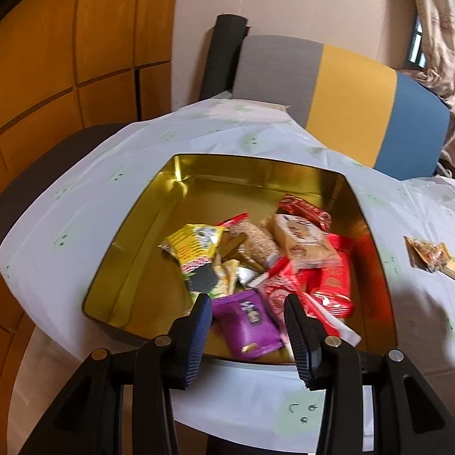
Depth comparison between the gold tin at (134, 262) and the pale tablecloth at (73, 205): which is farther?
(A) the gold tin
(B) the pale tablecloth
(B) the pale tablecloth
What would you say the width of the purple pouch at (249, 323) is?
(A) 11.8 cm
(B) 19.3 cm
(C) 4.4 cm
(D) 7.2 cm
(C) 4.4 cm
Depth-wise, which is further back, the purple pouch at (249, 323) or the yellow packet at (195, 244)?
(A) the yellow packet
(B) the purple pouch
(A) the yellow packet
